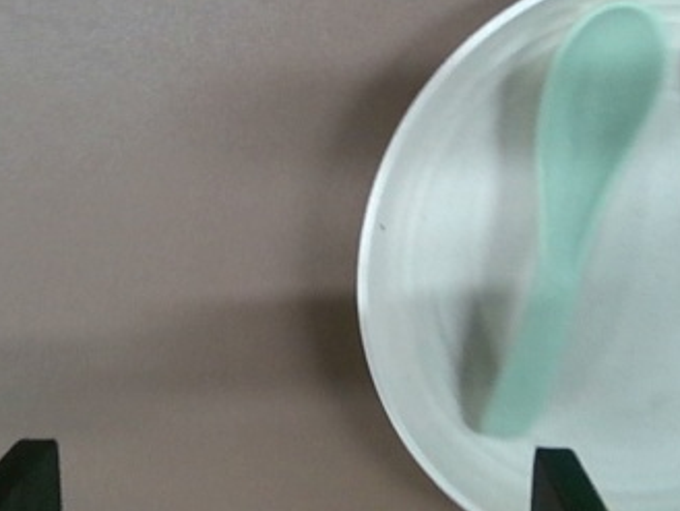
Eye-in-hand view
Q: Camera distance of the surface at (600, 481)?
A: Around 11.4 inches.
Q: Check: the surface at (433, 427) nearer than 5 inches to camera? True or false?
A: False.
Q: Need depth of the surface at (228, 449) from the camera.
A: Around 11.2 inches.
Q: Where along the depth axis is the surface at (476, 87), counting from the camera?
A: Around 10.0 inches.
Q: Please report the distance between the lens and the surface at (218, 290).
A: Around 10.7 inches.
